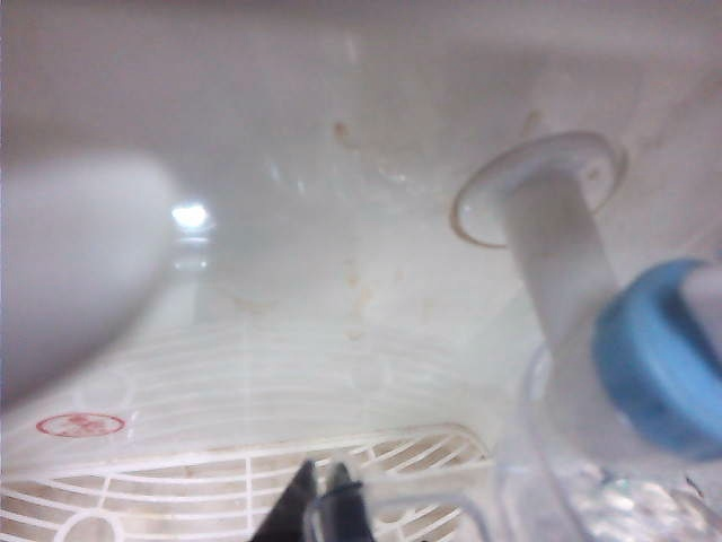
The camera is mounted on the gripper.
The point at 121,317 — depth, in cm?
The depth is 11.4 cm.
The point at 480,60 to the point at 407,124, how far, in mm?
I'd say 14 mm.
